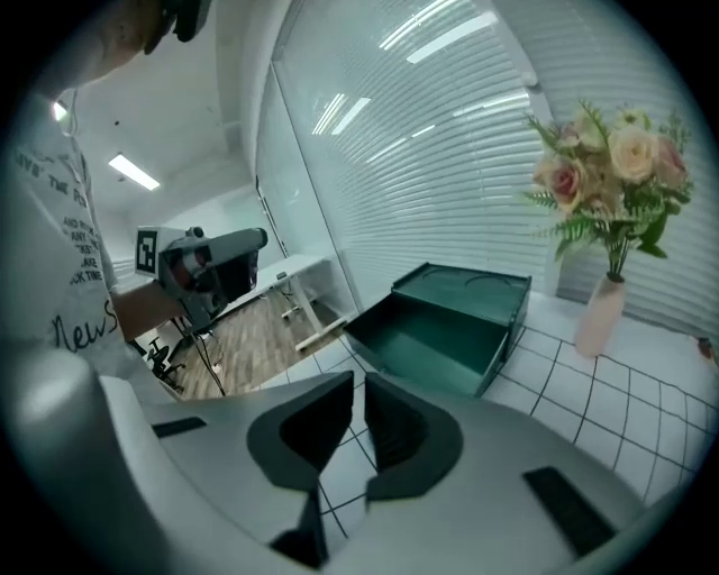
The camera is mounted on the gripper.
camera-to-spot at pixel x=349, y=348 minus camera-to-spot at pixel x=243, y=252? Answer: 162 millimeters
Let me know whether the spot at pixel x=263, y=362 is farther from the camera than 800 millimeters. Yes or no? Answer: Yes
The spot at pixel x=265, y=295 vs the spot at pixel x=327, y=137: is the first one farther from the camera? Yes or no? Answer: Yes
Please report the distance between the lens and the spot at pixel x=300, y=167. Answer: 985 millimeters
